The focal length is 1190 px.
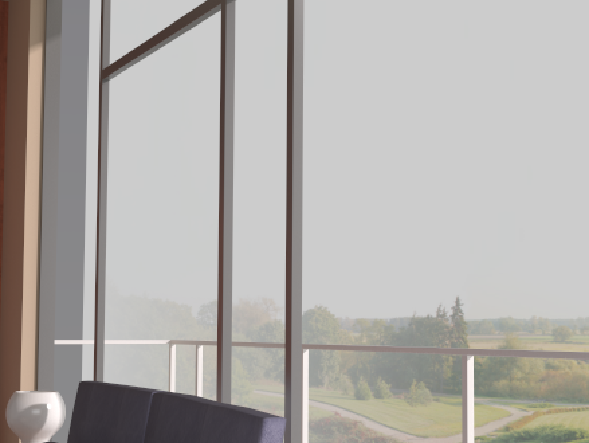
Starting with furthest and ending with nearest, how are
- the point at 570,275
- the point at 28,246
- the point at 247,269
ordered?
the point at 247,269 → the point at 570,275 → the point at 28,246

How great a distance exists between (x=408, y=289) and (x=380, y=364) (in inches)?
61.7

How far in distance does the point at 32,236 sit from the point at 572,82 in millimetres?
17648

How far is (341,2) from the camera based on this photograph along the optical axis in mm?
24031

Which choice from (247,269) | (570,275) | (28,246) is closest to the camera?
(28,246)

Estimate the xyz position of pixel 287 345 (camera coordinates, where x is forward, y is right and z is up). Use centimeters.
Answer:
(384, -2, -40)

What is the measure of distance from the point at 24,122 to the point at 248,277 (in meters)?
17.3

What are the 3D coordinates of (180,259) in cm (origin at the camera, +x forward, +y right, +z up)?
(2438, -233, -78)

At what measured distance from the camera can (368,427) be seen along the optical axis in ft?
75.9

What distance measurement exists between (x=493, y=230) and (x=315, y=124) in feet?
13.6

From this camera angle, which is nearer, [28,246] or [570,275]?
[28,246]

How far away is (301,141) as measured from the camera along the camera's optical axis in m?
3.89

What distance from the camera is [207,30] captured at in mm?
24669

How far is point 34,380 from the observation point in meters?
6.65

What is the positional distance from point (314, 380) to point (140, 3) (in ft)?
28.5

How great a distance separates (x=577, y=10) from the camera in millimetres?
22850

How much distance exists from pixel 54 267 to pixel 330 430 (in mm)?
17146

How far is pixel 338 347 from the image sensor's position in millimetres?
5085

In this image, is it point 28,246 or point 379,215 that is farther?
point 379,215

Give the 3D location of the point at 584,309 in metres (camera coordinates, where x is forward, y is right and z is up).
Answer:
(22.32, 5.48, -1.66)

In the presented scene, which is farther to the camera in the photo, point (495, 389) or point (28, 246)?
point (495, 389)

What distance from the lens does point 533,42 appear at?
75.5 ft

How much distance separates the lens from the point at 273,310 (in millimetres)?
23804
